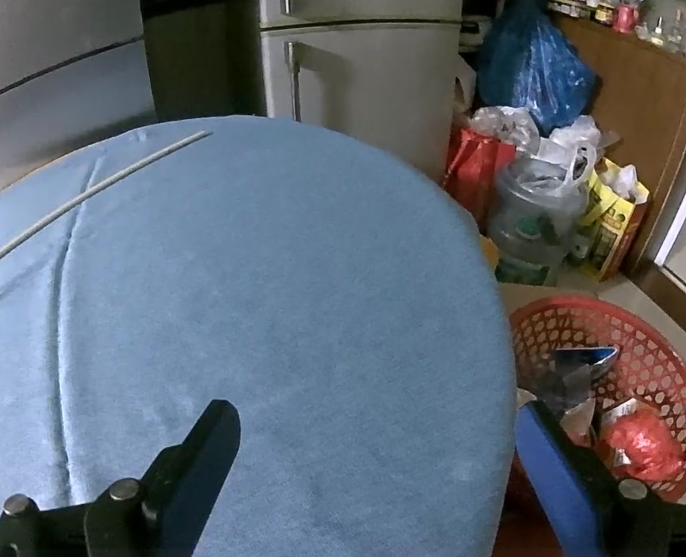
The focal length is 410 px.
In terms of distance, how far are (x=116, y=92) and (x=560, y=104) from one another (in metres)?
1.331

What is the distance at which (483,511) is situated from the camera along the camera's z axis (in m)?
0.209

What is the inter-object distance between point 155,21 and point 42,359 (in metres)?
1.371

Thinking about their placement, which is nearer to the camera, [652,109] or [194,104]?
[652,109]

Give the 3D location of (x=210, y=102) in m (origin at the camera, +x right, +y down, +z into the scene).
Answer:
(-0.507, -0.663, 1.404)

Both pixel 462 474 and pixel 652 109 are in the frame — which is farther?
pixel 652 109

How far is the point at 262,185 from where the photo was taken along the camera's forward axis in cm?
49.3

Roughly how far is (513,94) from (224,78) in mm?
1055

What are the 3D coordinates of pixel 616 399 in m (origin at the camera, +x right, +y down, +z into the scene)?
(0.321, 0.142, 0.395)

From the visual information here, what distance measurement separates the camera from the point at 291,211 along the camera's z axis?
0.448 m

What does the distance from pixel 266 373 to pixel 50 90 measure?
75.6 cm

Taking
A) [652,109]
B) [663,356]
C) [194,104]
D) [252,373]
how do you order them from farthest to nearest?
[194,104] → [652,109] → [663,356] → [252,373]

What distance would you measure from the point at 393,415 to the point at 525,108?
4.382ft

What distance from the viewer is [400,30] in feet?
2.872

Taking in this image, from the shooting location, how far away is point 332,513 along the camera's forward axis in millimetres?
213

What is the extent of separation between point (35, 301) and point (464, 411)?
16.86 inches

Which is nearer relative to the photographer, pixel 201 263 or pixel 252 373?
pixel 252 373

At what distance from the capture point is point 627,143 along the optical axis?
1117 mm

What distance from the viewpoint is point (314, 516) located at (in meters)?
0.212

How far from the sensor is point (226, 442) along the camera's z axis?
0.331 feet

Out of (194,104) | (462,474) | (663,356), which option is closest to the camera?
(462,474)

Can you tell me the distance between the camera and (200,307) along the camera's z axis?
340mm

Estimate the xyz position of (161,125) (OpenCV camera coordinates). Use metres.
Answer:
(-0.349, -0.291, 0.698)
